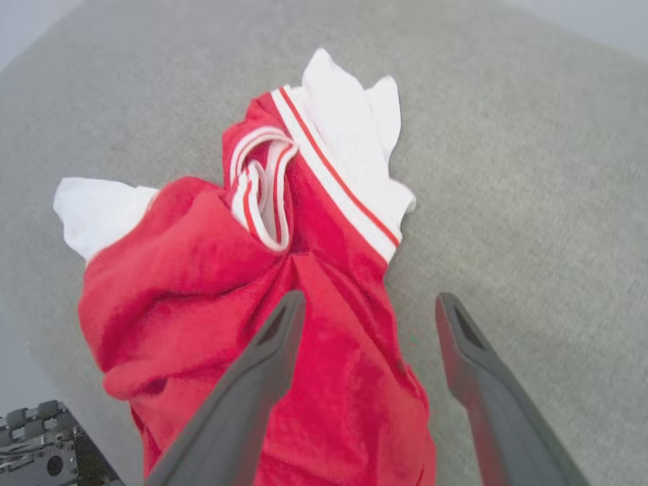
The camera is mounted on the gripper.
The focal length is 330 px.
Q: Find the depth of the surface at x=570, y=160. (in centimetres)
A: 20.5 cm
Q: Going by depth from the camera, is the surface at x=343, y=32 the nearer one relative to the surface at x=25, y=31?
A: yes
Q: Tell me the distance from the viewpoint to the surface at x=624, y=103. (in centimetres)
A: 21.7 cm
Q: What is the distance between the camera and the surface at x=322, y=433 (centimetres)?
A: 14.9 cm
Q: For this image, is the camera closer to the surface at x=38, y=175 or not, when compared with the surface at x=439, y=165?
A: no
